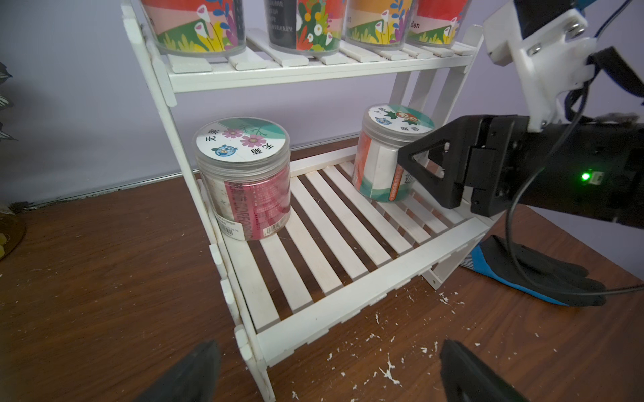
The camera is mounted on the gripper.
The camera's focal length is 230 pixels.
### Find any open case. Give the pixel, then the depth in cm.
I'd need a view that shows the open case, and this one doesn't.

### I need the actual distance from the point at (374,187) to the point at (61,381), not the on-screen one.
The distance is about 41.4 centimeters.

### By how much does the camera's distance to the point at (566,262) exceed its distance to the point at (564,87)?
Looks like 28.4 centimeters.

### Looking at this photo, would you say the point at (143,240) is nearer to the camera than the pink-flower jar?
No.

### Do you have the shelf in sight?
Yes.

